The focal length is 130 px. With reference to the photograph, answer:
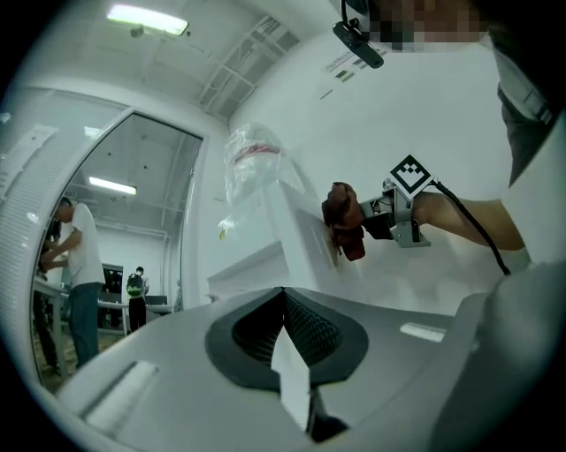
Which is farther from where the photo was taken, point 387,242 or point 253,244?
point 387,242

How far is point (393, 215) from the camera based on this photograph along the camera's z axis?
0.625ft

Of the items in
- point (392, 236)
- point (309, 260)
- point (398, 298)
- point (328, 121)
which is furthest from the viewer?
point (328, 121)

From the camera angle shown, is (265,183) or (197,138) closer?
(265,183)

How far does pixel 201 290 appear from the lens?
2.054 feet

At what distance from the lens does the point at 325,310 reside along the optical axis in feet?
0.225

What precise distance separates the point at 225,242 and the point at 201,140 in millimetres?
1670

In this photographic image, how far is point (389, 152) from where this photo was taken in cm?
33.4

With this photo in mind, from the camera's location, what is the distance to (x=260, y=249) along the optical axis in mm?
205

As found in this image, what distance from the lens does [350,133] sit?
1.418 ft

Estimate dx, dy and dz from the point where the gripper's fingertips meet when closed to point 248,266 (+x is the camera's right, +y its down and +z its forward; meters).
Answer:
(-0.067, 0.017, 0.111)

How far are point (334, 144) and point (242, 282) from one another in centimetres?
57.3

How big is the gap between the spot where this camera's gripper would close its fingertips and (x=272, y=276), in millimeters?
87

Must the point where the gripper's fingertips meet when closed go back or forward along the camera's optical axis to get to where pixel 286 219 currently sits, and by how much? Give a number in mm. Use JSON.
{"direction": "forward", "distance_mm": 81}

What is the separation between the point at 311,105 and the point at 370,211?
746mm

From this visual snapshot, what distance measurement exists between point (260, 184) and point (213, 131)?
5.676ft

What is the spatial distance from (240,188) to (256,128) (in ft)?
0.972

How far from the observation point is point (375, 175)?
363 millimetres

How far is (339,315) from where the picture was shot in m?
0.063

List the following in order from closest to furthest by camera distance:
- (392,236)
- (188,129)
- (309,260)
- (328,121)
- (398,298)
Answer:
1. (309,260)
2. (392,236)
3. (398,298)
4. (328,121)
5. (188,129)

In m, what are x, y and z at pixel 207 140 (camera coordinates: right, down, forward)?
(-0.851, -0.947, 1.234)

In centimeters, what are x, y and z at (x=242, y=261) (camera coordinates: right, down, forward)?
(-7.1, 6.4, 22.2)

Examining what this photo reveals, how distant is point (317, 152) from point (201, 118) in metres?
1.854

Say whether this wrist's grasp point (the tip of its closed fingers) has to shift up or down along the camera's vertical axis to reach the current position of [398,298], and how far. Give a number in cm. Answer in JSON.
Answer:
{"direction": "down", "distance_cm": 14.4}

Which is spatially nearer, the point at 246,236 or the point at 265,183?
the point at 246,236

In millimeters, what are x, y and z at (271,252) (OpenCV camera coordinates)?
(-19, 40, 196)

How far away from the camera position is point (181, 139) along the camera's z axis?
3.868ft
